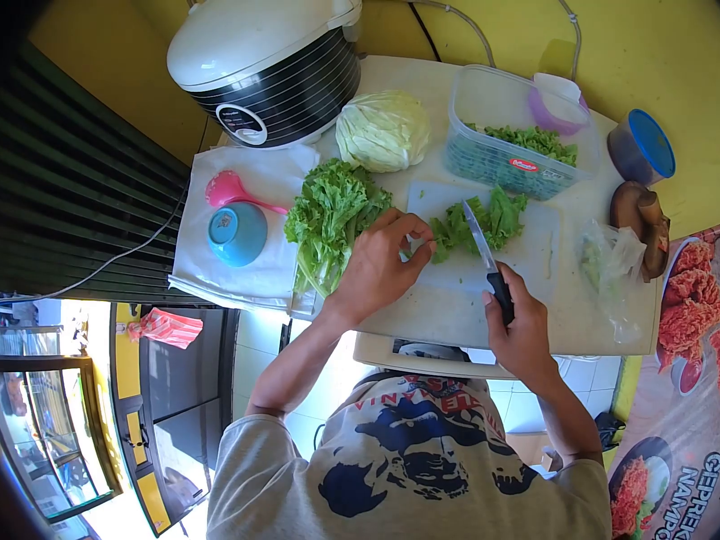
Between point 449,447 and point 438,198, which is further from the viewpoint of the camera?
point 438,198

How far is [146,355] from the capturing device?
0.755 m

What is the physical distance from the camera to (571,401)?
24.0 cm

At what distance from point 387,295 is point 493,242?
0.557 ft

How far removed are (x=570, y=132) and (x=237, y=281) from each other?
1.849 feet

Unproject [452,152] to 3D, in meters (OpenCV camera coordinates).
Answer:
(0.132, -0.172, 0.362)

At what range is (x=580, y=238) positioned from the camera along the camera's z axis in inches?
13.19

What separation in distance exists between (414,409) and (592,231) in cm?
36.4

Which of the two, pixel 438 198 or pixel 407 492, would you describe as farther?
pixel 438 198

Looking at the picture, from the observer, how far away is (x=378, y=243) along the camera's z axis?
284 mm

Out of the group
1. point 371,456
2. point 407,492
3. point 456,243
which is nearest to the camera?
point 407,492

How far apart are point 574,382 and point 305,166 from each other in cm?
179.8

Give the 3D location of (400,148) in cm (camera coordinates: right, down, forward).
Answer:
(5.1, -15.6, 33.0)

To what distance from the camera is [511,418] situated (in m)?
1.186

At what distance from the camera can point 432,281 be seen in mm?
367

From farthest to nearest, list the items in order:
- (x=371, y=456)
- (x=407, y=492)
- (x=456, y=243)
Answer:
1. (x=456, y=243)
2. (x=371, y=456)
3. (x=407, y=492)

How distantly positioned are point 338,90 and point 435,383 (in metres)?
0.445

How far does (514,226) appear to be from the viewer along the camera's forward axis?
33.3 centimetres

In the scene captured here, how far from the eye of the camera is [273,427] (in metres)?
0.287

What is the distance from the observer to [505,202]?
1.122ft

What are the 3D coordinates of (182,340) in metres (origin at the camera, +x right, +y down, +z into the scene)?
(-0.717, 0.279, 0.919)

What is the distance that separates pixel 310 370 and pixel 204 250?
27.5 centimetres
